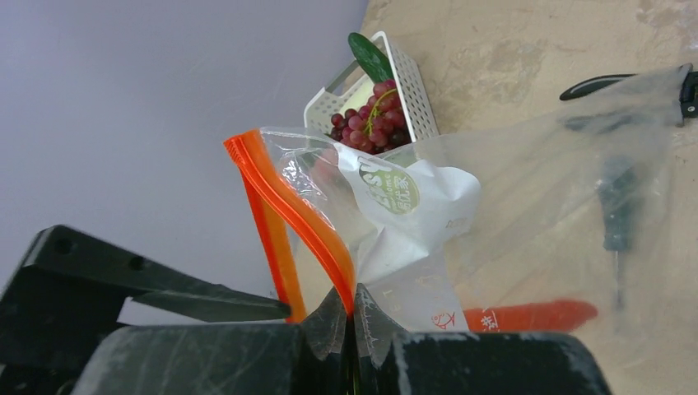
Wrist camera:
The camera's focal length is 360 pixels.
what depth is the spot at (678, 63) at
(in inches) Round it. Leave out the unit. 13
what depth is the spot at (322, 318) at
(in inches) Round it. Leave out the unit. 4
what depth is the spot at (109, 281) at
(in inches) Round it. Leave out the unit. 7
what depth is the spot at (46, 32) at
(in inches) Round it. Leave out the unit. 18
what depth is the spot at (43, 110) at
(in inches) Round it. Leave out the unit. 19
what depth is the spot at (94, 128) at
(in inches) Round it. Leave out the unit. 20
